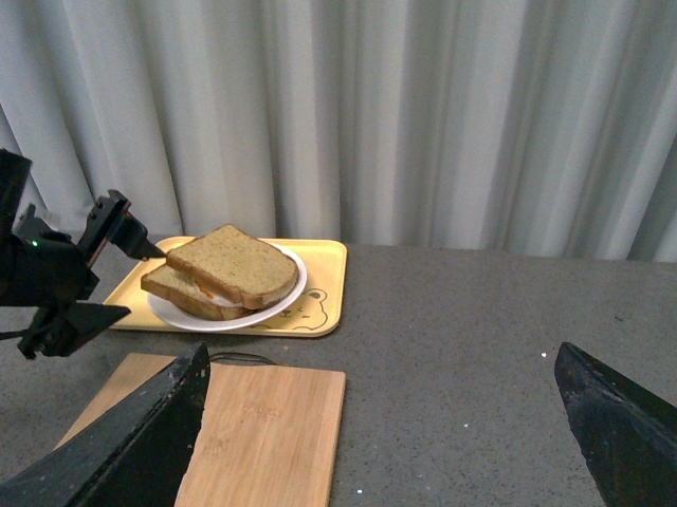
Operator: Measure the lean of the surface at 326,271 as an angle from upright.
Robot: 89 degrees
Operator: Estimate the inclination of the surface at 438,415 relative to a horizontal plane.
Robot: 0 degrees
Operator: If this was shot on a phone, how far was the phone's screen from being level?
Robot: 61 degrees
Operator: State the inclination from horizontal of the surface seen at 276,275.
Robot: 15 degrees
